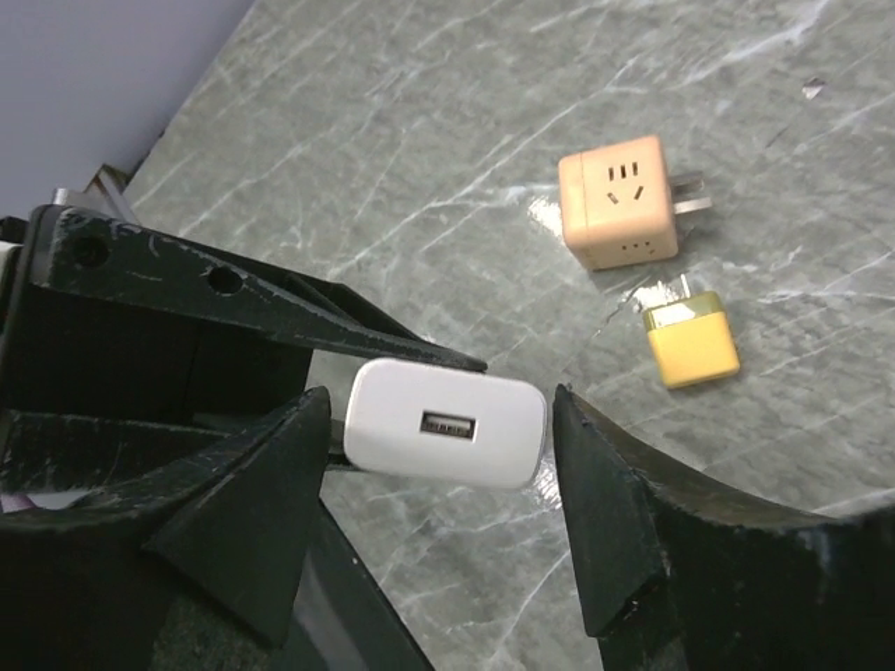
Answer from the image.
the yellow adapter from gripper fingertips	196 mm.
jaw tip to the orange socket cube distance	192 mm.
